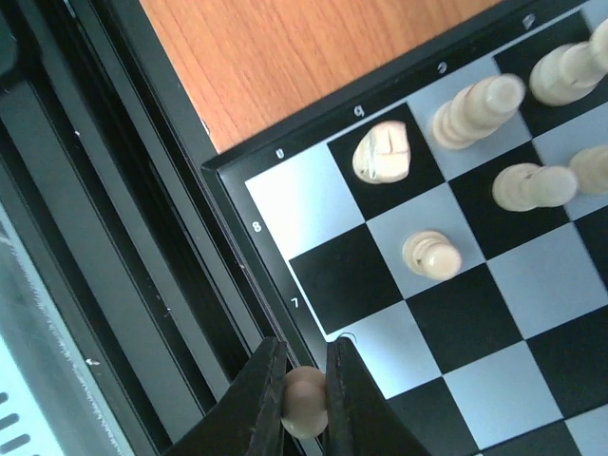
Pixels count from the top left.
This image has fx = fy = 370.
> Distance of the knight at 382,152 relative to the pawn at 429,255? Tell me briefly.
Close to 1.4 inches.
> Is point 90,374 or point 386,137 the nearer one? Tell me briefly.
Point 386,137 sits closer.
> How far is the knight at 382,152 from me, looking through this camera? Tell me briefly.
It's 3.8 inches away.
